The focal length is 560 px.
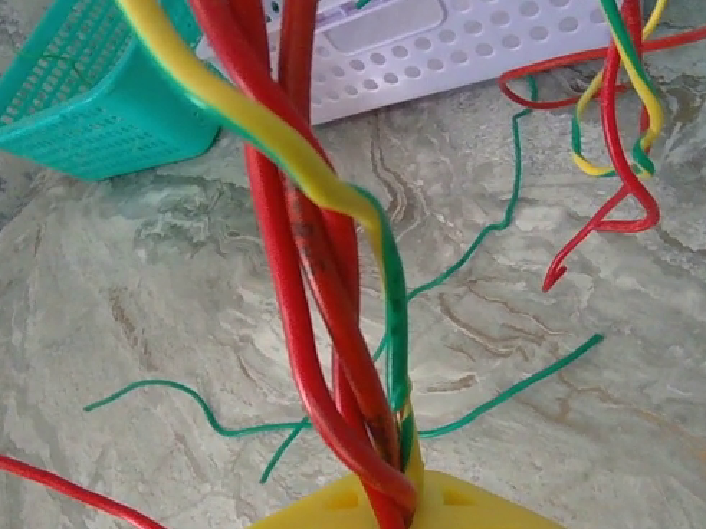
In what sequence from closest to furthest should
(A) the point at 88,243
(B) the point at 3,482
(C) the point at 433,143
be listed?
(C) the point at 433,143
(B) the point at 3,482
(A) the point at 88,243

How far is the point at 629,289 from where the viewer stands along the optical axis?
0.745ft

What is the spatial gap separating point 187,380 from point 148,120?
0.206m

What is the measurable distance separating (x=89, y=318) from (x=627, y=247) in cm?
41.0

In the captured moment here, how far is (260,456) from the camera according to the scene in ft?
0.967

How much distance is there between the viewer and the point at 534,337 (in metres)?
0.241

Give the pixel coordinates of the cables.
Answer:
(296,247)

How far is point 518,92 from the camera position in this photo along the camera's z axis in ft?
1.052

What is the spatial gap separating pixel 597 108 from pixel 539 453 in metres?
0.178

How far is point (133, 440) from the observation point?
361 millimetres

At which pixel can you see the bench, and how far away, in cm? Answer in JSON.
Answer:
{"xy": [679, 377], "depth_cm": 19.9}

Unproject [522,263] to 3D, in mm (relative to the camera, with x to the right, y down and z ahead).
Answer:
(81, 0, 263)

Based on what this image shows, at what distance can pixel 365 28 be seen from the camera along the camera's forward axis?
0.300m

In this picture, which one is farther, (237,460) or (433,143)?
(433,143)

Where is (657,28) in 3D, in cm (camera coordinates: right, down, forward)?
(16.0, -12.4, 28.7)

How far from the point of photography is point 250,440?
12.00 inches

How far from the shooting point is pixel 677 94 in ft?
0.857

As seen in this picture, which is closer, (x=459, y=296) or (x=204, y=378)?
(x=459, y=296)

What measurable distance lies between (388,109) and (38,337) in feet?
1.195
